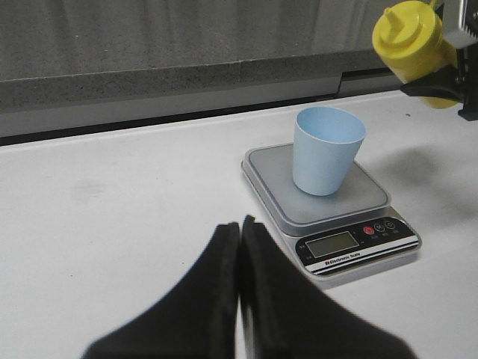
> In terms of width, is the cup smaller than 40 millimeters? True or false?
False.
> When the scale at (346, 235) is moved to the cup, is the motion up or down in the image?
up
> Along the horizontal axis of the image, is the bottle left or right of the cup?
right
